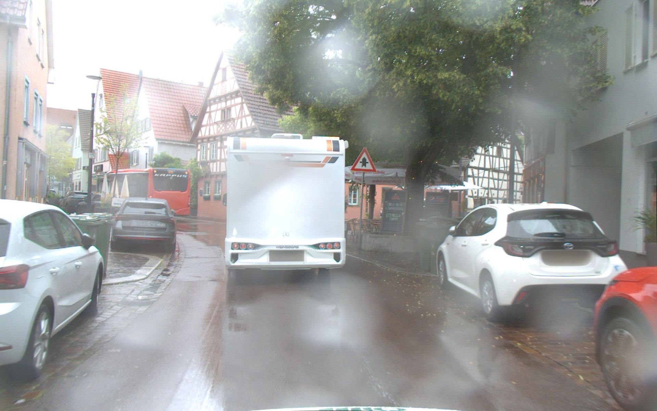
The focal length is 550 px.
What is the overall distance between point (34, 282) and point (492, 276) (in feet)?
16.7

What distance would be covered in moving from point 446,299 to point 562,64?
650 cm

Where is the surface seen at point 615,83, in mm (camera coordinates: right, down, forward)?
(7076, -2834, 13888)

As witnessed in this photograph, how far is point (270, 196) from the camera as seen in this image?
9937 millimetres

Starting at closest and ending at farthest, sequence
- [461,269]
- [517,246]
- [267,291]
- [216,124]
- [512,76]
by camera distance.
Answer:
[517,246], [461,269], [267,291], [512,76], [216,124]

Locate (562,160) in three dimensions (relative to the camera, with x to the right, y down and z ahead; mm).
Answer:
(7412, -1286, 17896)

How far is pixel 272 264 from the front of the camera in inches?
389

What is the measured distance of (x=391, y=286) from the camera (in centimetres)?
1002

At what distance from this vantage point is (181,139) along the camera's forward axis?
155ft

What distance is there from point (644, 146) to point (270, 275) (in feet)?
28.4

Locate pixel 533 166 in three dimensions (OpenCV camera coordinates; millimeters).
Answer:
(7793, -1327, 21596)

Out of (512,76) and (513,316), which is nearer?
(513,316)

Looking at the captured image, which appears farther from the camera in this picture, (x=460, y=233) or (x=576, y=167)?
(x=576, y=167)

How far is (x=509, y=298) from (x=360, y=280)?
415 cm

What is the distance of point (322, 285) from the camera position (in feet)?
32.8

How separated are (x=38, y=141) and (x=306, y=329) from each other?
1749 centimetres

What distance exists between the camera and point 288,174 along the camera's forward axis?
9.99 m

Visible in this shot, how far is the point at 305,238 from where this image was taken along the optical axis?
10.1 m

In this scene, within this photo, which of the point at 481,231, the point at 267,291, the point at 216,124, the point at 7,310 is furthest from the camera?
the point at 216,124

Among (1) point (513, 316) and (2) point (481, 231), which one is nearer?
(1) point (513, 316)

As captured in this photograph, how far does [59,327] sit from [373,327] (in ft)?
42.5

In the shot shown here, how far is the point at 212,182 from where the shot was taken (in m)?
38.7

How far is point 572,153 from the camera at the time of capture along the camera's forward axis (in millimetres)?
17098
